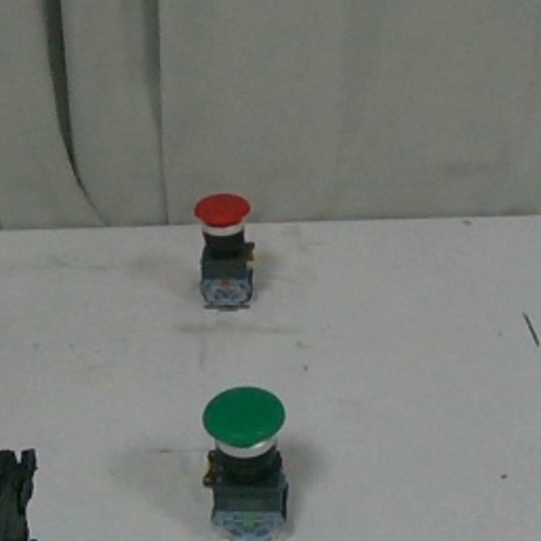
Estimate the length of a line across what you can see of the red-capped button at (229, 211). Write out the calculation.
Real size: about 3.7 cm
Edge pixels: (194, 211), (249, 211)
Size in pixels = 249 - 194 = 55 px
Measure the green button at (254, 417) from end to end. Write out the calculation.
Real size: about 3.7 cm
Edge pixels: (203, 417), (283, 417)
Size in pixels = 283 - 203 = 80 px
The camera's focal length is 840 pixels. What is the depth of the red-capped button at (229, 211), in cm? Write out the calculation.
Distance from the camera = focal length * real size / size in pixels = 840 * 3.7 / 55 = 56.5 cm
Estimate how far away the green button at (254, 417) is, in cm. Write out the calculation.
Distance from the camera = focal length * real size / size in pixels = 840 * 3.7 / 80 = 38.9 cm
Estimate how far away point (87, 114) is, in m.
0.632
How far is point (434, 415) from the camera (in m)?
0.493
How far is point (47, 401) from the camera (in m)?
0.515
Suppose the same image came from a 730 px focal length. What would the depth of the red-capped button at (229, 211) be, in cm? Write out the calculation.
Distance from the camera = focal length * real size / size in pixels = 730 * 3.7 / 55 = 49.1 cm
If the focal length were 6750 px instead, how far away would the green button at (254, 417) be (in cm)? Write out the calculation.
Distance from the camera = focal length * real size / size in pixels = 6750 * 3.7 / 80 = 312.2 cm
